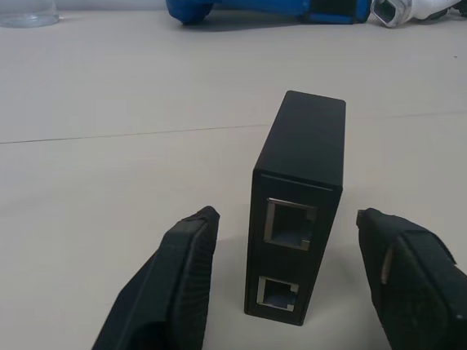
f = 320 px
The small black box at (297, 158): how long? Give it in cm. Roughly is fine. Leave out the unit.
8

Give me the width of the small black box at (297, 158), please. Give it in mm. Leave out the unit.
21

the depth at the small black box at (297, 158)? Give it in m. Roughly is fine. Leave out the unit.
0.08

